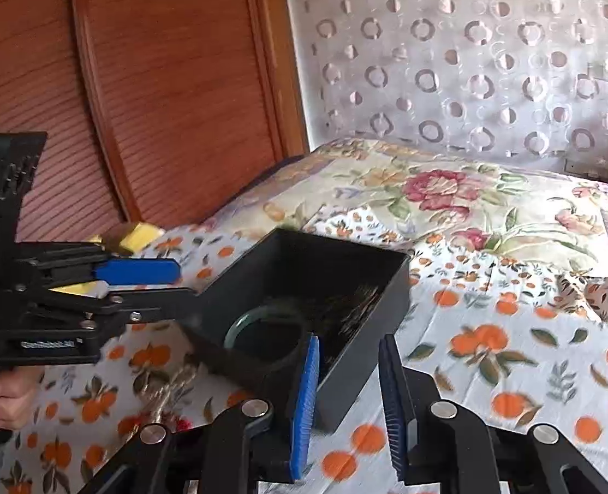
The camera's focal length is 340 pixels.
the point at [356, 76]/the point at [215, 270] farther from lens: the point at [356, 76]
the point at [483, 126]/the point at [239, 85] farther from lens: the point at [483, 126]
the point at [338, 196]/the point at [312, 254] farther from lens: the point at [338, 196]
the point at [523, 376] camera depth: 182 millimeters
